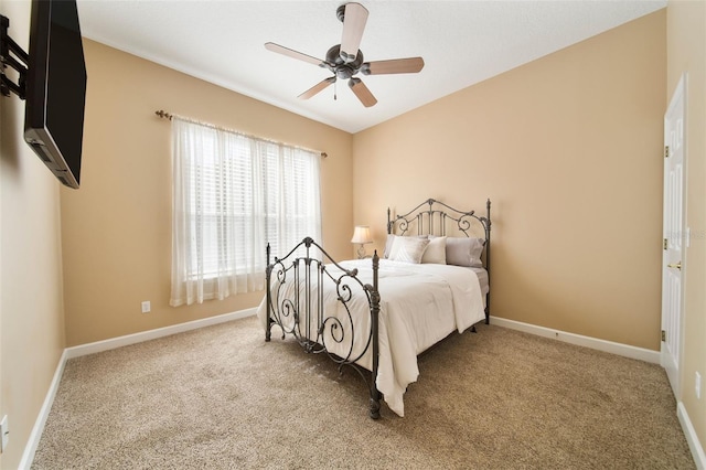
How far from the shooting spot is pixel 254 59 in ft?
9.68

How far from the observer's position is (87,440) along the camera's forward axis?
1.53 m

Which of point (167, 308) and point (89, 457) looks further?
point (167, 308)

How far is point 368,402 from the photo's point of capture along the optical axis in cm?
184

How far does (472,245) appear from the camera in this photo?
10.7ft

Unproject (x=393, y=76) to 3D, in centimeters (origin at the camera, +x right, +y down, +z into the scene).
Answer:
(48, -188, 326)

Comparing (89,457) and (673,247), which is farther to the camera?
(673,247)

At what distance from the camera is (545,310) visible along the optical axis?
2.93 m

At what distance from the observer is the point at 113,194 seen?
2711 millimetres

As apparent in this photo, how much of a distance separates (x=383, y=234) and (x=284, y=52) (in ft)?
10.0

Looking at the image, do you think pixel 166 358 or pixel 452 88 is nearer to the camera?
pixel 166 358

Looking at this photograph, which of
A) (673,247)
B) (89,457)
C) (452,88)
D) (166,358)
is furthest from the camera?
(452,88)

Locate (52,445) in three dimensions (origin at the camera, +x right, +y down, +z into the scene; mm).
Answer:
(-1636, 1144, 1497)

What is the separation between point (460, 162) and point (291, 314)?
281cm

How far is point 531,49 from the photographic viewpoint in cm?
282

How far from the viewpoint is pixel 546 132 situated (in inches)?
114

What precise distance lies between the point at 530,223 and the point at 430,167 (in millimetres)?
1497

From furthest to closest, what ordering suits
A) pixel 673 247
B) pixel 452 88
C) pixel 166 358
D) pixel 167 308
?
pixel 452 88 → pixel 167 308 → pixel 166 358 → pixel 673 247

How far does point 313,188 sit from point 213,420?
3.30m

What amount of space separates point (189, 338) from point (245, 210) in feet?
5.26

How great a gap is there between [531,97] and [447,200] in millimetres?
1434

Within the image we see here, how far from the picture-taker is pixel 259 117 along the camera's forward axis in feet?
12.4

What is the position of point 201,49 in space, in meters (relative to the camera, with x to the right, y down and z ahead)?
(-1.55, -1.90, 2.80)
